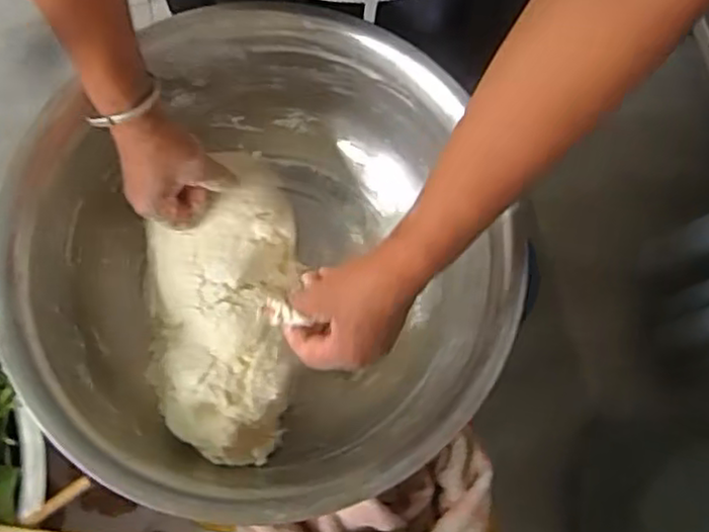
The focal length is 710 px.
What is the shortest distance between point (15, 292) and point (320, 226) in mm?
280

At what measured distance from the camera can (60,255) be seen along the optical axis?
58.4 cm

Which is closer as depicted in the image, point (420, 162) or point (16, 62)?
point (420, 162)

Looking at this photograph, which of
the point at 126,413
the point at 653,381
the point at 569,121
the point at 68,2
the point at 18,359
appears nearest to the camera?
the point at 569,121

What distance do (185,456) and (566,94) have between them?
40.7cm

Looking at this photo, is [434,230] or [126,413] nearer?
[434,230]

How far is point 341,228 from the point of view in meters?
0.684

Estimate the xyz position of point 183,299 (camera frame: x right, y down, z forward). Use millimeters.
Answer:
(-144, 29, 589)

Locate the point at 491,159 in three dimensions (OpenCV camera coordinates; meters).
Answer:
(0.078, -0.061, 0.409)

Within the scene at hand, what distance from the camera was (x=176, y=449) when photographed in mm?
580

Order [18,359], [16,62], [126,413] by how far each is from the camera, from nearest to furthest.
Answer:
1. [18,359]
2. [126,413]
3. [16,62]

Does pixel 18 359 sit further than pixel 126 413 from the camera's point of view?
No

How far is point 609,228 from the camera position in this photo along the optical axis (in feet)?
4.227

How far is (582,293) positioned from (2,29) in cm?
122.3

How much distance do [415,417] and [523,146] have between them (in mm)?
248

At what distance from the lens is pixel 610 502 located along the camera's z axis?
1.086 metres

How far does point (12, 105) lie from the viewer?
1.348 meters

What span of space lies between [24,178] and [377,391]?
0.342 metres

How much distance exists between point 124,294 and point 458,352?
1.021 feet

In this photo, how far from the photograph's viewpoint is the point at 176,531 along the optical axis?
0.611 m

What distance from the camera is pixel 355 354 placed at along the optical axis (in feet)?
1.582

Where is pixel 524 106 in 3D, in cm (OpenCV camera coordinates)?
(9.4, -8.8, 39.5)

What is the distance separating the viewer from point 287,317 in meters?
0.499
